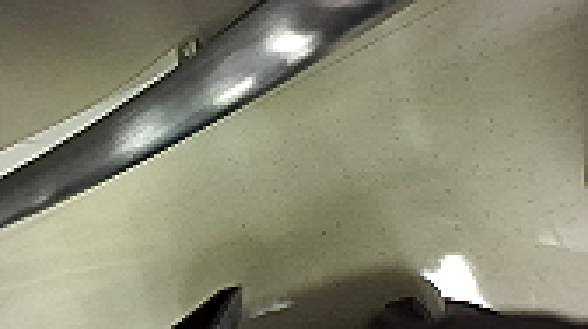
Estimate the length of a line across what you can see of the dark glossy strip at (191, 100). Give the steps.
Real span ~ 5.7 cm
Endpoints: (174, 74), (206, 124)
Span in pixels = sqrt((206 - 174)**2 + (124 - 74)**2) = 59 px
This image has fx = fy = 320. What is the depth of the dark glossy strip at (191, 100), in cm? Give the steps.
Depth = focal length * real span / span in pixels = 320 * 5.7 / 59 = 30.9 cm
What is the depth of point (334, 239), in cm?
71.8
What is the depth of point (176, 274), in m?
0.893
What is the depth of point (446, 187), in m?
0.636
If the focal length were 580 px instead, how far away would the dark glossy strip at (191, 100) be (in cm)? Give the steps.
Depth = focal length * real span / span in pixels = 580 * 5.7 / 59 = 56.0 cm
